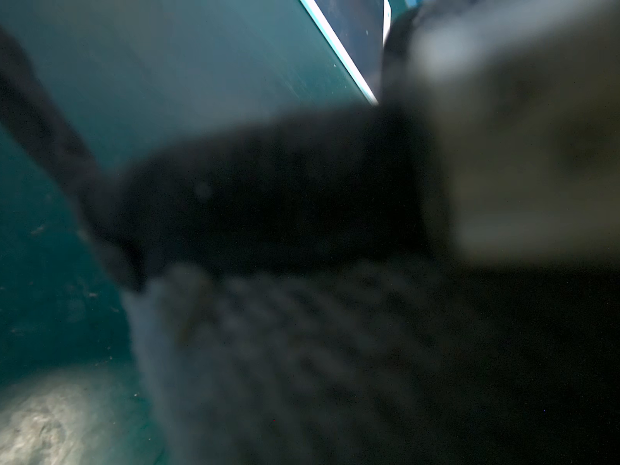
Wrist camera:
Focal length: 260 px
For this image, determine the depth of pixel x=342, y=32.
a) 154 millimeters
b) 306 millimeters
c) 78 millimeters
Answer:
b) 306 millimeters
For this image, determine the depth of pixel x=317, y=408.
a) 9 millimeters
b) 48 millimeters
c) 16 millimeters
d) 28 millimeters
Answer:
b) 48 millimeters
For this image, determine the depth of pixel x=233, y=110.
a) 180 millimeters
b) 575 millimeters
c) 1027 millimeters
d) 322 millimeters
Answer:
a) 180 millimeters
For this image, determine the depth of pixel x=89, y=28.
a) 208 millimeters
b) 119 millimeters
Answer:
b) 119 millimeters
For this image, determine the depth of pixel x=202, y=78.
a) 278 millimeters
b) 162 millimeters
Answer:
b) 162 millimeters
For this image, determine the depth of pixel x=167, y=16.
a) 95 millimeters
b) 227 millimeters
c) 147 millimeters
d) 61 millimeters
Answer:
c) 147 millimeters
